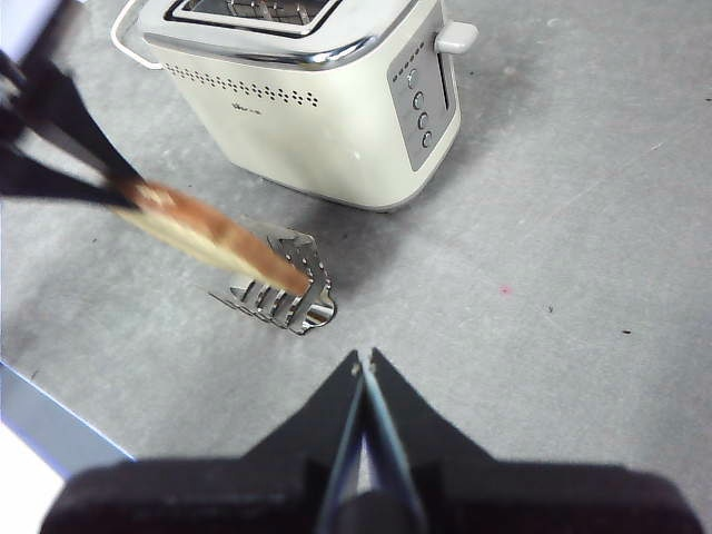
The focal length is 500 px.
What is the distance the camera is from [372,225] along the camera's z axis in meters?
0.47

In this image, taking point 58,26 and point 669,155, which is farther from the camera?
point 669,155

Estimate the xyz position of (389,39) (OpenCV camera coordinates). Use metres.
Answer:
(0.017, -0.152, 0.338)

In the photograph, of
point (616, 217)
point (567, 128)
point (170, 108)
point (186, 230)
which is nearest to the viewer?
point (186, 230)

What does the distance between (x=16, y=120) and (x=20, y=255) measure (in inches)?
15.44

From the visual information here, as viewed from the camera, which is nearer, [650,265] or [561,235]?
[650,265]

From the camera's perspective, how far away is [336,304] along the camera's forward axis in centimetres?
43.5

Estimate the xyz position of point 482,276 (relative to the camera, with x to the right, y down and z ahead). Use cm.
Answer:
(9.6, 0.9, 41.2)

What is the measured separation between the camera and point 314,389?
0.40 metres

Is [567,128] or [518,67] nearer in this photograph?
[567,128]

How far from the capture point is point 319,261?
420 mm

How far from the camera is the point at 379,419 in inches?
3.89

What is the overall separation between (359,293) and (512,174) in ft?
0.58

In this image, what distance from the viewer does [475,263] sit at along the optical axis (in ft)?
1.38

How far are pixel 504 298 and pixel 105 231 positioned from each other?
441mm

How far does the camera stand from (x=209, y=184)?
1.846 feet

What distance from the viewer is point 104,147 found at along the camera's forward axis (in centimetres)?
30.2

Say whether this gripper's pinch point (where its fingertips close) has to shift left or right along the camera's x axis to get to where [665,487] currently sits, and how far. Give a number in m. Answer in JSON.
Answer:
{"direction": "right", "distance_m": 0.032}

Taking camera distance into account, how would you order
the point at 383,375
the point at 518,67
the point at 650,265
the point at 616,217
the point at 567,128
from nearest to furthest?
the point at 383,375
the point at 650,265
the point at 616,217
the point at 567,128
the point at 518,67

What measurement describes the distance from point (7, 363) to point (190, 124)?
33.5 centimetres

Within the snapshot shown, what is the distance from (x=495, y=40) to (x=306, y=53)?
1.033 ft

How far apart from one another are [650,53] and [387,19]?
30.9 cm

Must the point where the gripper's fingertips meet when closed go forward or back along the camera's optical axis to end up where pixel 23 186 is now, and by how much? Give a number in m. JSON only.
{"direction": "forward", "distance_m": 0.144}

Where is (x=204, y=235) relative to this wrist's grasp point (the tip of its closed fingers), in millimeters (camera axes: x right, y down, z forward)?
(-99, -48, 184)

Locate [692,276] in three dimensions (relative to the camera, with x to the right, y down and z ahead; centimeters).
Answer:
(23.8, 0.8, 36.6)

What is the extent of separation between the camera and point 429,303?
1.351 feet

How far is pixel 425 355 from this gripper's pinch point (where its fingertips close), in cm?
27.3
